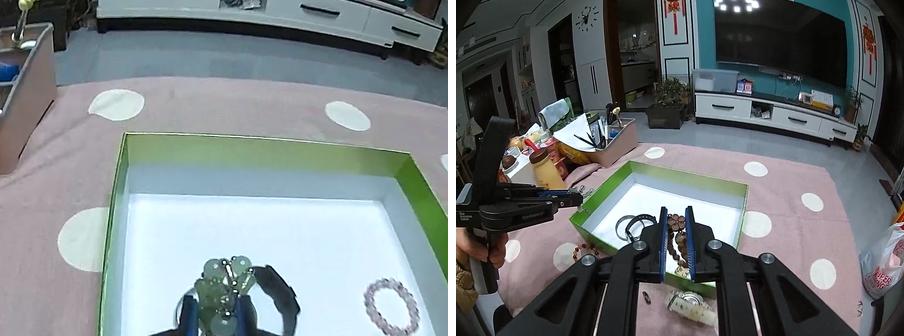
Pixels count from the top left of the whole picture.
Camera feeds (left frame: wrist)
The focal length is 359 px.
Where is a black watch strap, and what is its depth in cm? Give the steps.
Position in the image: (282, 297)
Edges: (265, 265), (296, 331)
Apparent size = √((296 − 265)² + (331 − 265)²) = 73 px
Real size ≈ 5.6 cm
Distance = focal length × real size / apparent size = 359 × 5.6 / 73 = 27.5 cm
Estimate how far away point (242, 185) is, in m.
0.332
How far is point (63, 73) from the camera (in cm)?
131.2
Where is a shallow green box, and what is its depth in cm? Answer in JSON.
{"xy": [436, 207], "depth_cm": 28.0}
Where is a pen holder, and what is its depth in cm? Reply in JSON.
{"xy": [23, 91], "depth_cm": 32.7}
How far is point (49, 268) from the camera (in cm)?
27.0
